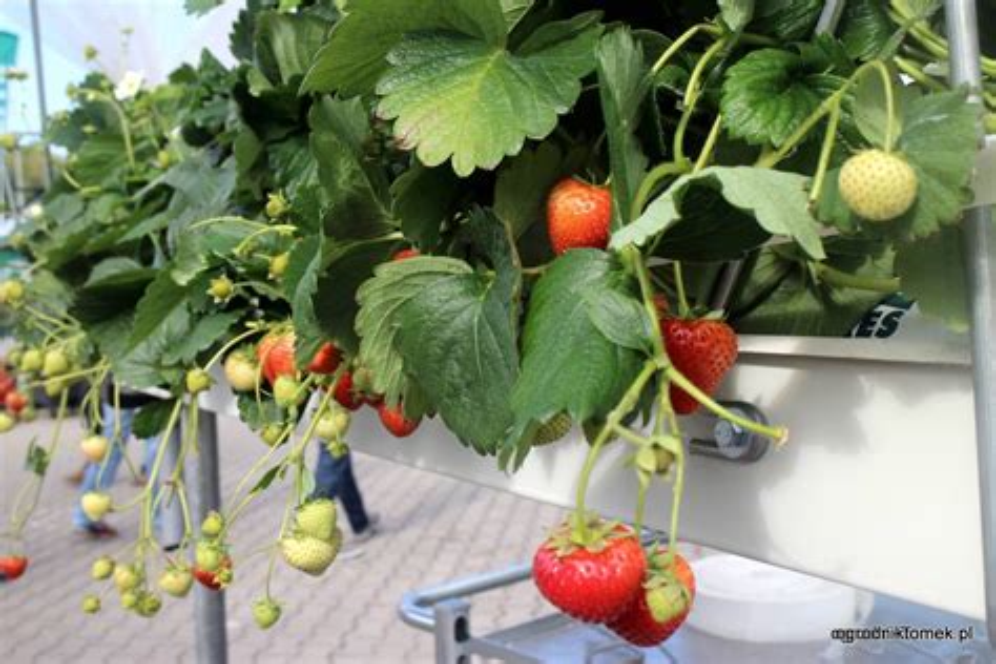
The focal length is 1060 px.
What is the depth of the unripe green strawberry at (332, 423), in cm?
69.5
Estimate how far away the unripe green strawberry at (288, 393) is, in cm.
71.3
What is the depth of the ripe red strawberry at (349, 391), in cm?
69.1
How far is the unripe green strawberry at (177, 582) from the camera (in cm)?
83.6
